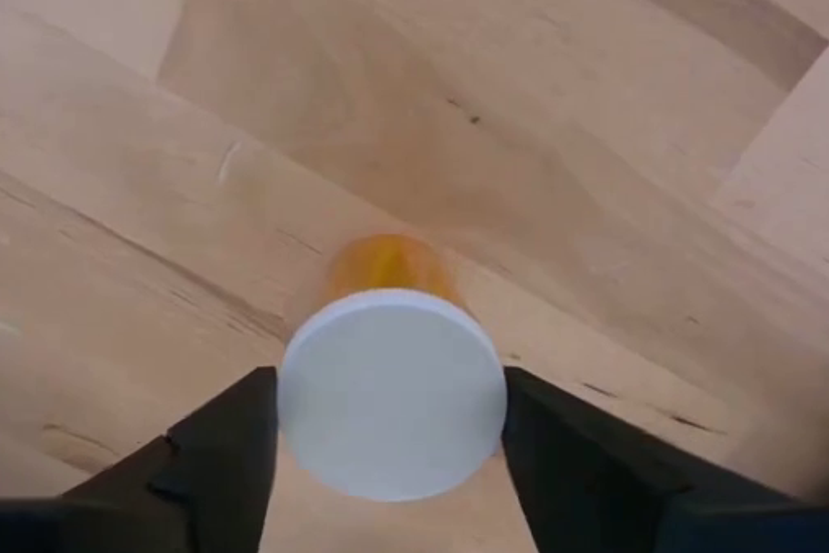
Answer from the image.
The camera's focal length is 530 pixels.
tool tip to the small white-capped amber bottle @ <393, 388> (centimetres): 1.2
